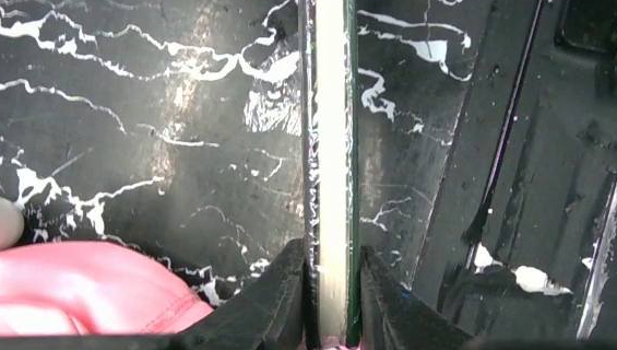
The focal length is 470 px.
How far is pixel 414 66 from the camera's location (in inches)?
10.64

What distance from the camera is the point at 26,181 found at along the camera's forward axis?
0.993 ft

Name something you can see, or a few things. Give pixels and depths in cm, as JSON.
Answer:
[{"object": "bag", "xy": [50, 286], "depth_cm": 23.8}]

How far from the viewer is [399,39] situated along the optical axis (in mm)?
274

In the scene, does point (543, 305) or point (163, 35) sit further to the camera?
point (163, 35)

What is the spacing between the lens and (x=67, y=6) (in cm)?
31.4

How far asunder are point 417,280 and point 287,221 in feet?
0.263

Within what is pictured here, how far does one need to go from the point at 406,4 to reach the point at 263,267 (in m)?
0.173

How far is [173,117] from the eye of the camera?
0.956 ft

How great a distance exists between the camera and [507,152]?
25.7cm

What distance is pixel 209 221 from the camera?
279mm

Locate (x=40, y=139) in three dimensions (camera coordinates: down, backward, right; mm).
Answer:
(-22, -305, -166)

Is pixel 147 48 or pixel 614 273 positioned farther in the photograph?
pixel 147 48

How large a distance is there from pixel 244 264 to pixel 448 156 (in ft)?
0.429

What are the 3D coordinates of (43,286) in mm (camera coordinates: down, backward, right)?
(55, -239, -131)

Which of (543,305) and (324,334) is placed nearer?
(324,334)

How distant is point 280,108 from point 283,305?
19.9cm

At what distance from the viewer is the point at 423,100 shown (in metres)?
0.267
